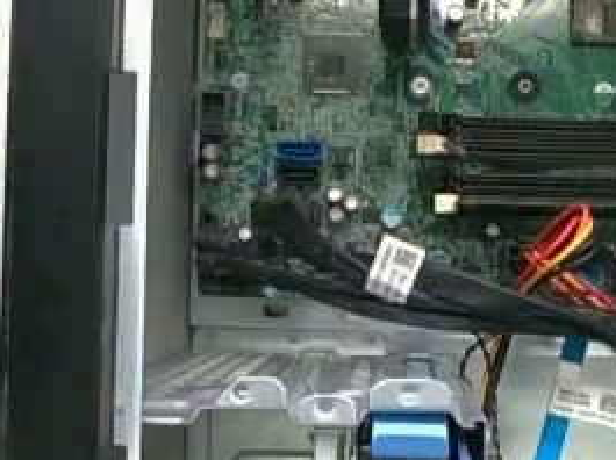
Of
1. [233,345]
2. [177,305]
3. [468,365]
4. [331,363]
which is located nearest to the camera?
[331,363]

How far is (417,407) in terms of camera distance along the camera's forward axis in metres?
0.197

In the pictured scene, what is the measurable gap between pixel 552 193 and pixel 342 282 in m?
0.093

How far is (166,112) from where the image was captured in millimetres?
301

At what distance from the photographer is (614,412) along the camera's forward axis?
0.948 ft

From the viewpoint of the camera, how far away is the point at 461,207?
32.2cm

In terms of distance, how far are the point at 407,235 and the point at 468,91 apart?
58 mm

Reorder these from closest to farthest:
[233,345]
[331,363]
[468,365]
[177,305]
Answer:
1. [331,363]
2. [468,365]
3. [177,305]
4. [233,345]

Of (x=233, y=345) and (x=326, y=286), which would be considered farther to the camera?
(x=233, y=345)

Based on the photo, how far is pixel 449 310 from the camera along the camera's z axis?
0.269m

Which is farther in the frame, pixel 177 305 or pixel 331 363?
pixel 177 305

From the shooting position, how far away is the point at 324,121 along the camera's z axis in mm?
343

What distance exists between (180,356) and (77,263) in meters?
0.146

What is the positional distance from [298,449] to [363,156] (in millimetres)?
114

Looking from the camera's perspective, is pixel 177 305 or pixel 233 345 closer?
pixel 177 305

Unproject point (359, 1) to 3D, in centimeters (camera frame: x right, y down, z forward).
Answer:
(1.9, -8.5, 34.3)

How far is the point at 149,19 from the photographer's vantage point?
7.67 inches

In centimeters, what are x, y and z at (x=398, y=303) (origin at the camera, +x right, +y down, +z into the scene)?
(2.7, 2.2, 27.1)

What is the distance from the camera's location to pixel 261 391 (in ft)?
0.654

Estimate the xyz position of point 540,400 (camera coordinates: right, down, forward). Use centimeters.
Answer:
(8.9, 6.5, 34.5)

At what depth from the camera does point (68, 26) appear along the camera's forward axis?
7.44 inches

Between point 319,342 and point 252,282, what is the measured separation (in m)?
0.036
